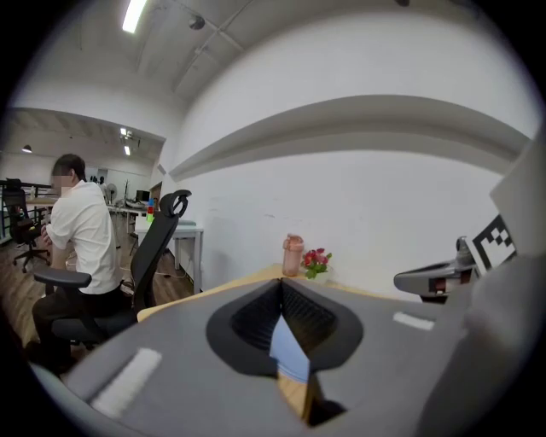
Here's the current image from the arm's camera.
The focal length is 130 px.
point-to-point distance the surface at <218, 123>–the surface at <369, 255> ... 130.3 cm
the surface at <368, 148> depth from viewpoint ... 43.5 cm
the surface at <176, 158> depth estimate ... 158.7 cm
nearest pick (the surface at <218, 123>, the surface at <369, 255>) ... the surface at <369, 255>
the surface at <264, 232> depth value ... 72.0 cm
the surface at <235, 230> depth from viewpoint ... 86.6 cm
